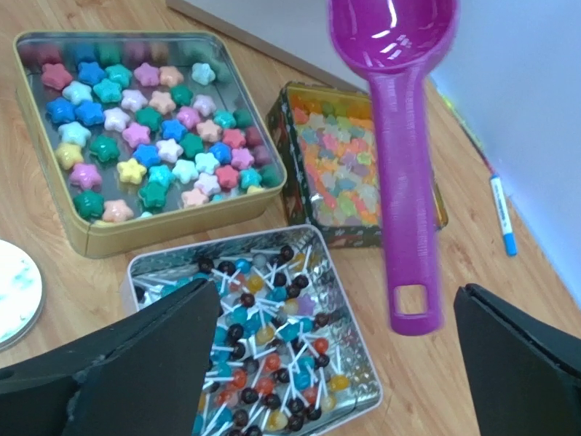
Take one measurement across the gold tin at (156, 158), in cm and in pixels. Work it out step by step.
True size ≈ 19.5 cm
Opposite edges: (124, 31), (177, 236)
Size in pixels = √((177 - 124)² + (236 - 31)²) = 212 px
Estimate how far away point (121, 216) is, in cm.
38.7
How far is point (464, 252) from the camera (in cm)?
58.9
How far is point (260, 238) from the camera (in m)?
0.415
